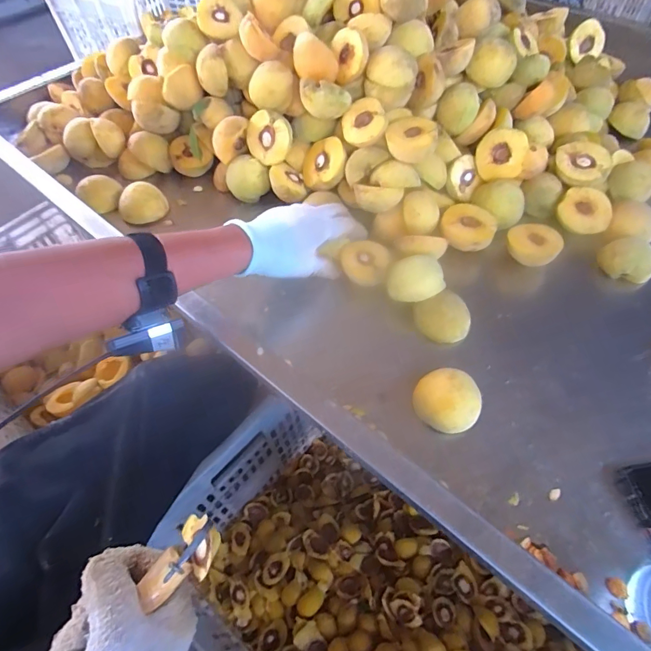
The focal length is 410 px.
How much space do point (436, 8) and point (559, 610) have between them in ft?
2.466

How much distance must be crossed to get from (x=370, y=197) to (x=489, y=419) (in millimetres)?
306

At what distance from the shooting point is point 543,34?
71.2 cm

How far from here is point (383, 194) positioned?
53.7cm

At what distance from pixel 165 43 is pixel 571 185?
61.2 cm

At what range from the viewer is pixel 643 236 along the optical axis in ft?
1.785

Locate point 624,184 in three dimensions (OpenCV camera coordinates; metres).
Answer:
(0.420, -0.199, 0.581)

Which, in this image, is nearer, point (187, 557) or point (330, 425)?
point (187, 557)

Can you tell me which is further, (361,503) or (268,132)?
(361,503)

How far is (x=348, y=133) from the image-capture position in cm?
55.6

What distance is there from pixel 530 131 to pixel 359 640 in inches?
29.67

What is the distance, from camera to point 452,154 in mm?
585

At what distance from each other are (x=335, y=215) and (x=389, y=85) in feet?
0.629

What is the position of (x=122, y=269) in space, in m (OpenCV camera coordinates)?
(-0.172, -0.047, 0.352)

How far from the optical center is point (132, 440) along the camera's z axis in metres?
0.450

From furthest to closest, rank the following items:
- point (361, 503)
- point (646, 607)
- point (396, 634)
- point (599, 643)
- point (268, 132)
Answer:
point (361, 503) > point (268, 132) > point (396, 634) > point (646, 607) > point (599, 643)

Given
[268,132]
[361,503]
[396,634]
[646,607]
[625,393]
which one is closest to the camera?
[646,607]

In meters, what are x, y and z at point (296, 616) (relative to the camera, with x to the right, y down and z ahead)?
(-0.040, 0.397, 0.563)

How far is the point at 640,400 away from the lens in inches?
17.25

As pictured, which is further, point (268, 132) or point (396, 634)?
point (268, 132)

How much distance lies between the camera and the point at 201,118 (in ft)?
2.005

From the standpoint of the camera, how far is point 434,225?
0.552 meters

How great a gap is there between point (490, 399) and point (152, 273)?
0.359m
